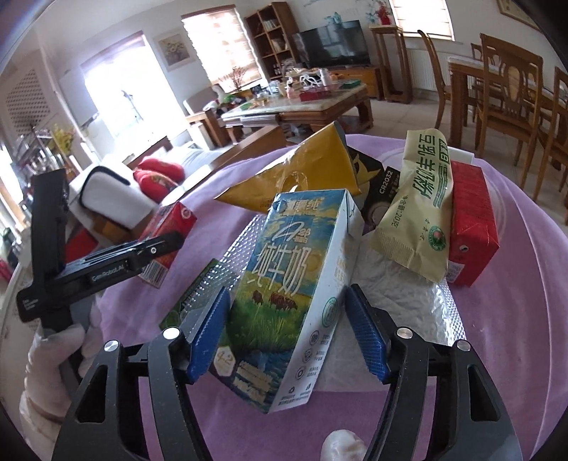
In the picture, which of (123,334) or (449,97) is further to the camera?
(449,97)

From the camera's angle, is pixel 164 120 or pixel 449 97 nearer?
pixel 449 97

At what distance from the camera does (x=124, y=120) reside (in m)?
2.10

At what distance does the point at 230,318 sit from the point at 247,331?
13 millimetres

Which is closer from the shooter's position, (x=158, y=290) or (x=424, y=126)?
(x=158, y=290)

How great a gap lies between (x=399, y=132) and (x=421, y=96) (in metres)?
1.43

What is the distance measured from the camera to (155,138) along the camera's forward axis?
2.54m

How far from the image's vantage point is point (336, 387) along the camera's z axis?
0.10m

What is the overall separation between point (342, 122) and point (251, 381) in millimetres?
2027

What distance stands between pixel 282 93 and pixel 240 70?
196.2cm

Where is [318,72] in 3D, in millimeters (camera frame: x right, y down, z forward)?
(321, -1534, 1606)

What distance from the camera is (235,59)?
112.36 inches

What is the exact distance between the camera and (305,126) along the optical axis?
68.76 inches

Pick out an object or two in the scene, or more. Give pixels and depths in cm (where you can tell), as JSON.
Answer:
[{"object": "pale green packet", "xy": [419, 212]}, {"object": "red box", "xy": [472, 219]}, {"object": "yellow bag", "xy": [301, 177]}, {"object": "blue-and-white milk carton", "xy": [288, 283], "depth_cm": 10.0}]

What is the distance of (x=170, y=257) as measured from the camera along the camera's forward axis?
176 mm

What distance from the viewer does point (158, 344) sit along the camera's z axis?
0.209 feet

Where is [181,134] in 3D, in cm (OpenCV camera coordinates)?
(-152.7, -154.6, 277.6)

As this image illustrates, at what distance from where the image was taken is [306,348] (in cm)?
9.2
